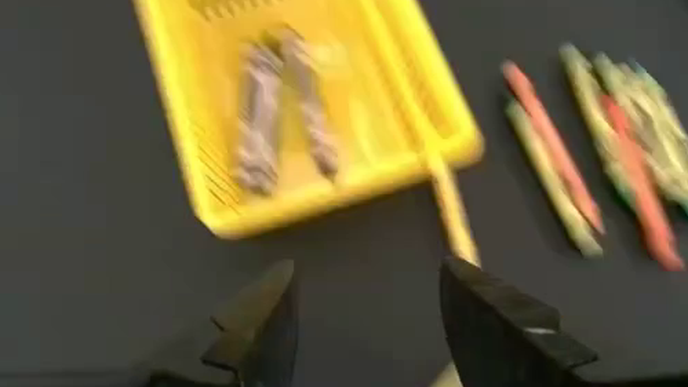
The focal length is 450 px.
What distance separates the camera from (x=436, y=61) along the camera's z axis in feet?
0.62

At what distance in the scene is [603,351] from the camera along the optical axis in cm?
6.1

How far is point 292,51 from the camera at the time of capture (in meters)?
0.24

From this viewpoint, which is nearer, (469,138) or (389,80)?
(469,138)

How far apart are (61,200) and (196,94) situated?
0.09 m

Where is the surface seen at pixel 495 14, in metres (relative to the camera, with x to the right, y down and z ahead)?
(0.089, -0.106, 0.271)

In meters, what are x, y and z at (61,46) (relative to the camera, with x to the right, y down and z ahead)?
(-0.161, -0.084, 0.248)

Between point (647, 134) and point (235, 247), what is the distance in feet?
0.73

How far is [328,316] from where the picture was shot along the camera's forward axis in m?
0.21

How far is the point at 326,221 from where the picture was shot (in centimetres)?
22.4

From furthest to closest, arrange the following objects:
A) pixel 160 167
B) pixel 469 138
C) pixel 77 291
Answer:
pixel 160 167
pixel 77 291
pixel 469 138

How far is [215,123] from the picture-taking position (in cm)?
23.1

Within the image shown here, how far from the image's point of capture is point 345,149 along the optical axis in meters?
0.23

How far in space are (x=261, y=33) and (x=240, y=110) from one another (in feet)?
0.17

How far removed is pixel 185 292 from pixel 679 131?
0.881 ft

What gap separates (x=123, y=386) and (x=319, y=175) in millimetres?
194

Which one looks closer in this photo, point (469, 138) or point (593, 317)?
point (469, 138)

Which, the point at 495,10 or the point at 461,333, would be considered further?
the point at 495,10

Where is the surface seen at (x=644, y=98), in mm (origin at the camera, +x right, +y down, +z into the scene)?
(163, -51, 250)

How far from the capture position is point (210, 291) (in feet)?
0.69

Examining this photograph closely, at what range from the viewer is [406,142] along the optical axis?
0.778 feet

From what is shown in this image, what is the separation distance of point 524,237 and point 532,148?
0.05 m

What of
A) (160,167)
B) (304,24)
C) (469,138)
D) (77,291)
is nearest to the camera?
(469,138)
